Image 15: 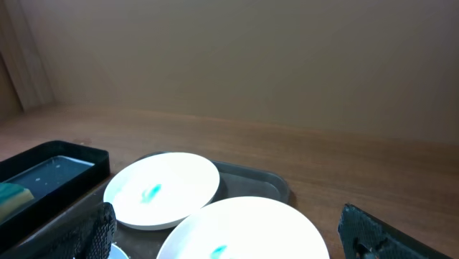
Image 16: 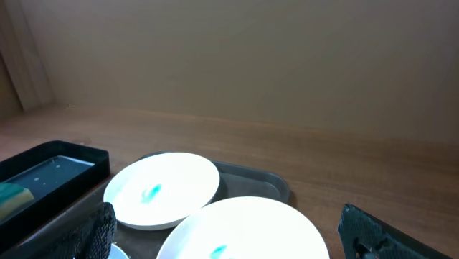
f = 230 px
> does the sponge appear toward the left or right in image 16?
Left.
